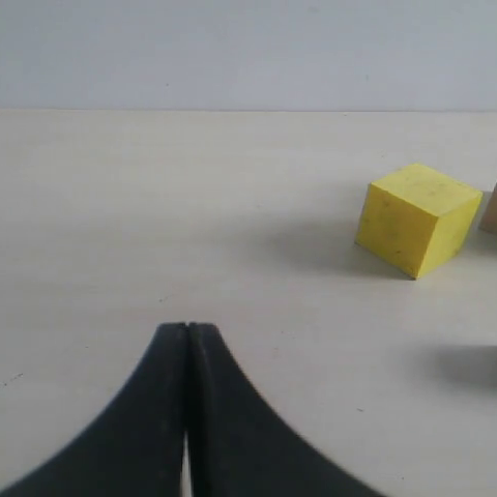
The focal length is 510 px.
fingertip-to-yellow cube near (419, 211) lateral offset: Right: 0.17 metres
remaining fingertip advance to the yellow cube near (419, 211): 0.25 metres
